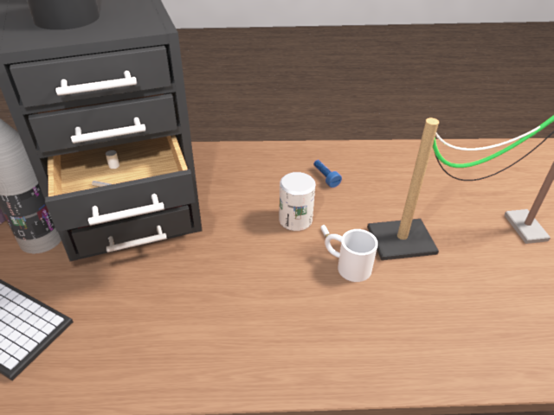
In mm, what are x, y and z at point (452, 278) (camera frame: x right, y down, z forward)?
(347, 141, 952)

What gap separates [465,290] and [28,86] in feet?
2.749

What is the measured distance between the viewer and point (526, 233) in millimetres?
1032

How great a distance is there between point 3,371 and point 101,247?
0.910 feet

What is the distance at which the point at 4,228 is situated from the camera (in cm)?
104.1

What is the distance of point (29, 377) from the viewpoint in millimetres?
782

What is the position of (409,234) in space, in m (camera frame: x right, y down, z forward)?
(0.283, 0.058, 1.023)

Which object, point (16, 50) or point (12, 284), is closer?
point (16, 50)

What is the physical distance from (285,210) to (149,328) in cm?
35.9

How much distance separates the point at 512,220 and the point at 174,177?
747 mm

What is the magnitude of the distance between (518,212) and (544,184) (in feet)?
0.385

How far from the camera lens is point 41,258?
97.7cm

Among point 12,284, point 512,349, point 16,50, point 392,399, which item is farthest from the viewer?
point 12,284

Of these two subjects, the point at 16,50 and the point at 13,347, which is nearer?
the point at 16,50

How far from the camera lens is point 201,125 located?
281.9 cm

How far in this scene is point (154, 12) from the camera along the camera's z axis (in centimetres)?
82.2

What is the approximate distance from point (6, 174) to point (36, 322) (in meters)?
0.268

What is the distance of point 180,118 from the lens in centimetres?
85.4

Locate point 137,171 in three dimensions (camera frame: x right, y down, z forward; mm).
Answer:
(-260, -67, 894)

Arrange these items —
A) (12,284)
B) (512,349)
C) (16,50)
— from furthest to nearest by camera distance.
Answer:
(12,284)
(512,349)
(16,50)

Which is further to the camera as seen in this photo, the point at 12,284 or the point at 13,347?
the point at 12,284

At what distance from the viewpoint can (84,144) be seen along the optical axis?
0.810 meters

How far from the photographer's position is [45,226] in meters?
0.961
